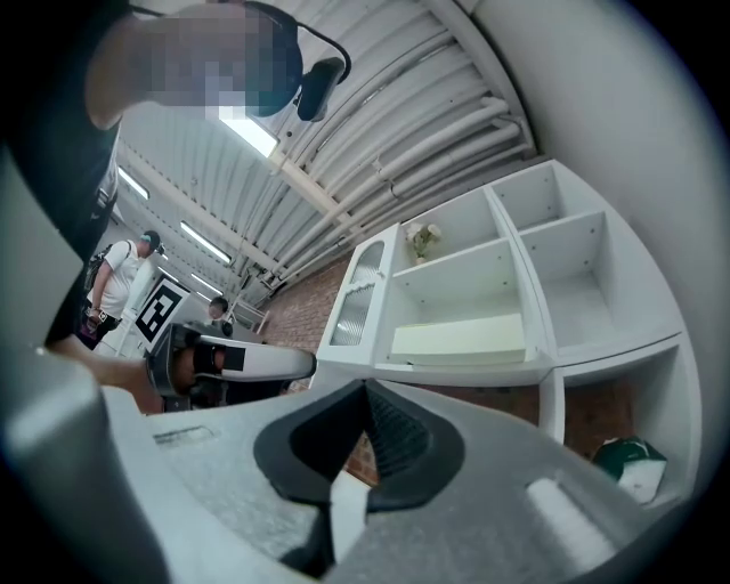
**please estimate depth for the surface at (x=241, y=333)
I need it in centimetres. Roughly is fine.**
213cm

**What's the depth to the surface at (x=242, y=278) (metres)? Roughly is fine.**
4.01m

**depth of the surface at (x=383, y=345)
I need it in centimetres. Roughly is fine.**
52cm

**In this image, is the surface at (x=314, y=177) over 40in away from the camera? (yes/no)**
yes

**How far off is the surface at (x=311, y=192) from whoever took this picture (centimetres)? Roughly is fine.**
166cm

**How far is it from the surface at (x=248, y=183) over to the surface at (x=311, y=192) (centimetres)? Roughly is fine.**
112cm

